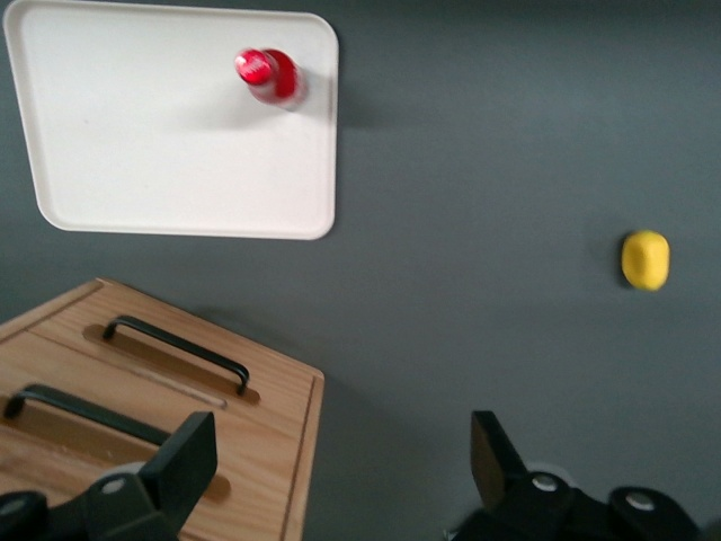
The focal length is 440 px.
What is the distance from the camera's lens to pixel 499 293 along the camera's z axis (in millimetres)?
616

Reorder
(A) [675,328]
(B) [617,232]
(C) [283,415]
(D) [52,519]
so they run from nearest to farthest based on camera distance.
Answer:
1. (D) [52,519]
2. (C) [283,415]
3. (B) [617,232]
4. (A) [675,328]

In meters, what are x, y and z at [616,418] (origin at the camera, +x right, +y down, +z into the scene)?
(0.401, 0.236, 0.687)

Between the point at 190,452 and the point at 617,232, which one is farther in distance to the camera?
the point at 617,232

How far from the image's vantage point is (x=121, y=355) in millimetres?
462

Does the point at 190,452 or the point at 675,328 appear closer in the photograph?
the point at 190,452

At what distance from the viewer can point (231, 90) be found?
525 millimetres

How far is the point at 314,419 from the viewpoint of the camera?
531 mm

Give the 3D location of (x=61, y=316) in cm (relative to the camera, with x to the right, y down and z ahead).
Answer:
(-33.5, 5.0, 47.4)

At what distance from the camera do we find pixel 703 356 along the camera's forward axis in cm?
65.7

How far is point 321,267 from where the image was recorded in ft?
1.96

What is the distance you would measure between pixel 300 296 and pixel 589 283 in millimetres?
411

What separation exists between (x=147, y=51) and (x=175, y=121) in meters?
0.08

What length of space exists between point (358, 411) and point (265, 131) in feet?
1.40

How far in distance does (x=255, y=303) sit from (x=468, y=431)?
0.39 meters

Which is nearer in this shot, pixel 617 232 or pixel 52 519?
pixel 52 519

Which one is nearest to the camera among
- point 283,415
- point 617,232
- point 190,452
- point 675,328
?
point 190,452

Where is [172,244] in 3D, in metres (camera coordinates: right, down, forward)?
(-0.259, -0.036, 0.581)

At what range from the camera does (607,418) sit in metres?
0.69

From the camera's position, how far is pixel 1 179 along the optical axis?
549mm

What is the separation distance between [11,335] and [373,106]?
1.497 ft

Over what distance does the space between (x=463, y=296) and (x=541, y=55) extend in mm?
322

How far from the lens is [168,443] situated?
118 millimetres
